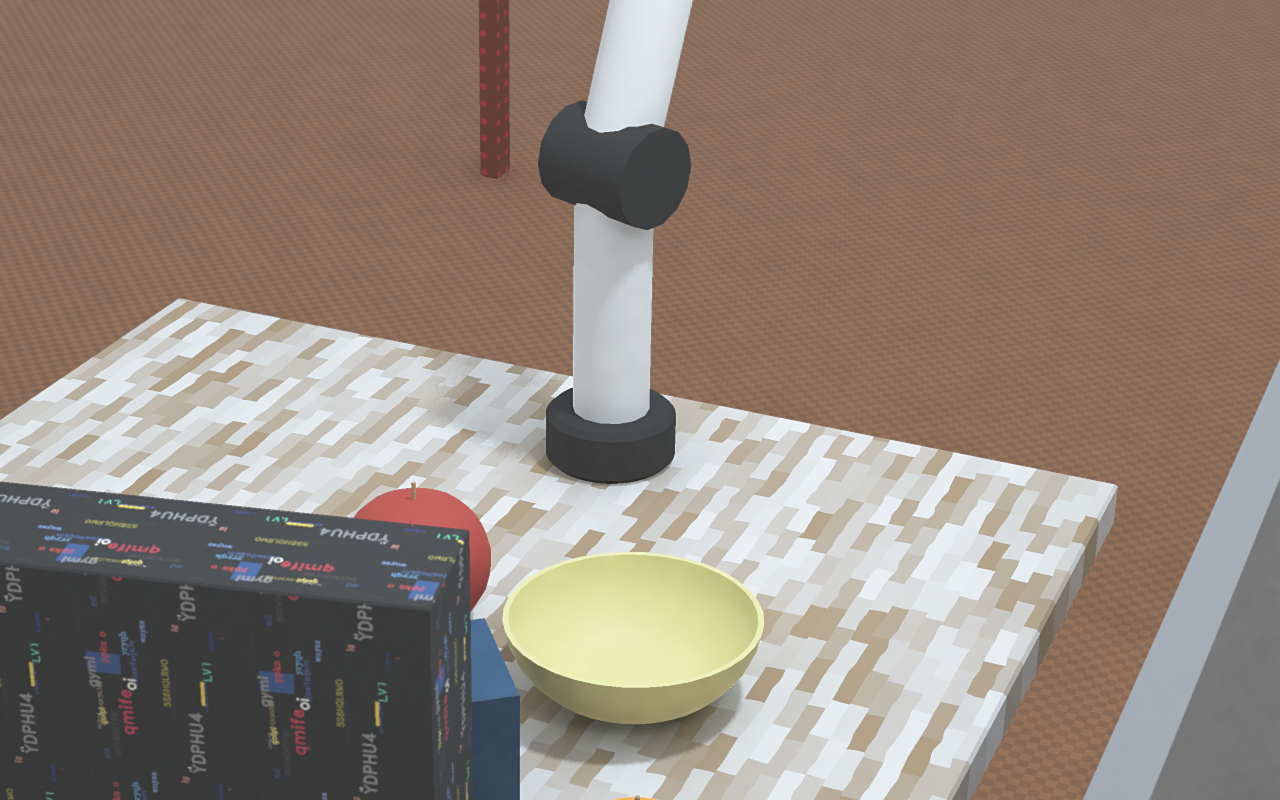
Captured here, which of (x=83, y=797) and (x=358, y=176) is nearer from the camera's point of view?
(x=83, y=797)

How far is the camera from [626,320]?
1.521m

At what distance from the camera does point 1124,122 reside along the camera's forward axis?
4.211 metres

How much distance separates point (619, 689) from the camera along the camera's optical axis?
1262mm

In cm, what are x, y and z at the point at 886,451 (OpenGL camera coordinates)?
(15.7, -3.3, -159.9)

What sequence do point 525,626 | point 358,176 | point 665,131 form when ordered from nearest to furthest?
point 525,626, point 665,131, point 358,176

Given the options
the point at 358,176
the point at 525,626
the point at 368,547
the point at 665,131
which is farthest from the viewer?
the point at 358,176

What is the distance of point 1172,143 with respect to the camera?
13.527 ft

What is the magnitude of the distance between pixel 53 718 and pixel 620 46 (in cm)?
70.3

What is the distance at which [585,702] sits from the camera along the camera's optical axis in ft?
4.184

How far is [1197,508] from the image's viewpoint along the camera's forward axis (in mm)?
2989

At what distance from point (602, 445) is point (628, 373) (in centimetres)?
4.7

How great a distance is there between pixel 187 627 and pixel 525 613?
0.520 m

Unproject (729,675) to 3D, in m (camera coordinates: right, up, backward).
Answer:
(0.046, -0.141, -1.284)

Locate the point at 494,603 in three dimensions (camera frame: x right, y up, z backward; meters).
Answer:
(-0.083, -0.116, -1.421)

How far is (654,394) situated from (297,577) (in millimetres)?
766

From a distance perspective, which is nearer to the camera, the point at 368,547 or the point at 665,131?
the point at 368,547

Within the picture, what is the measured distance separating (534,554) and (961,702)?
0.279 metres

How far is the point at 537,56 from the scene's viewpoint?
4.467 meters

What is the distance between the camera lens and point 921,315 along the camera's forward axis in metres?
3.481

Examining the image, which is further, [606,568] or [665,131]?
[665,131]

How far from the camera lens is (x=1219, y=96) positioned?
4.340 metres
